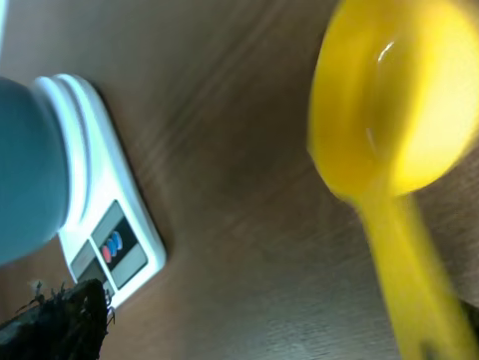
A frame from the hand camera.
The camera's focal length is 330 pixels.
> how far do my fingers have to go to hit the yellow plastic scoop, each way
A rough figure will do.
right: 5 cm, then up: 5 cm, then forward: 5 cm
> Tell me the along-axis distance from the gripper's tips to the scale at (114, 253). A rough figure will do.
14 cm
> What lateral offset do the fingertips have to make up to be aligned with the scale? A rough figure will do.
left: 12 cm
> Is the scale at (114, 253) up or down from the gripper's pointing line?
down
